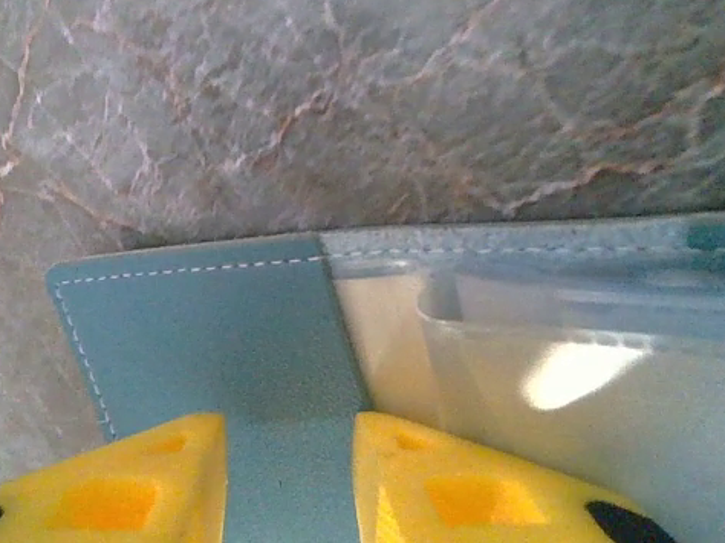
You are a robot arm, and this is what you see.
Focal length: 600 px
1. Which vertical adjustment, up or down in the camera picture, aims the jaws straight at the card holder @ (208,328)?
up
2. What direction, left or right, puts the gripper in line with the card holder @ (208,328)?
left
3. Distance the end effector must still advance to come level with the card holder @ (208,328), in cm? Roughly is fine.
about 1 cm
